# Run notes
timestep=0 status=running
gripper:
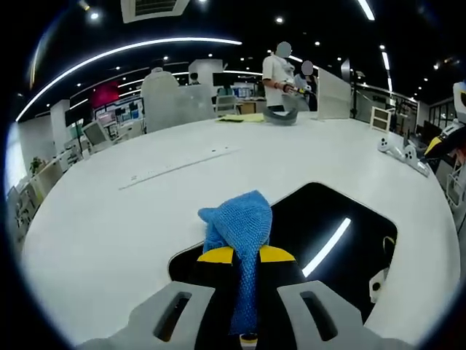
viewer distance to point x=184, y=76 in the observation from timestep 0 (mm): 4779
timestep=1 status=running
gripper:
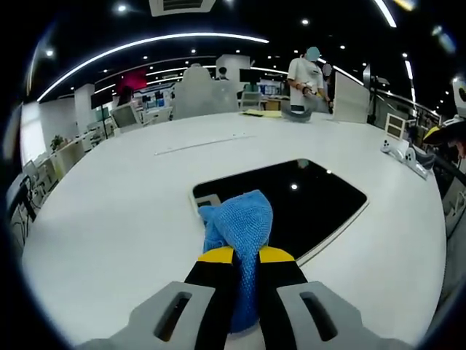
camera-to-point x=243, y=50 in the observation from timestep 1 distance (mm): 4362
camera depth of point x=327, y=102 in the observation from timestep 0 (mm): 866
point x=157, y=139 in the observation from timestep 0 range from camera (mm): 552
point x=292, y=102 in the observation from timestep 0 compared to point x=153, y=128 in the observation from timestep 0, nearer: point x=153, y=128 in the observation from timestep 0
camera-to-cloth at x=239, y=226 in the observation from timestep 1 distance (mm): 116
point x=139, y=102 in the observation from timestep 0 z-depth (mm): 4561
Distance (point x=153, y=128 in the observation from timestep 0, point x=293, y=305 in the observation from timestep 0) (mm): 955
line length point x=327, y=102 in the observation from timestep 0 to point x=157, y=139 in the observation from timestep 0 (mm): 1069
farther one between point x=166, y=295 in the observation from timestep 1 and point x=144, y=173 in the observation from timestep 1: point x=144, y=173 in the observation from timestep 1
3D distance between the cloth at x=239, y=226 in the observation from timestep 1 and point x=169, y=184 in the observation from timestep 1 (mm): 167
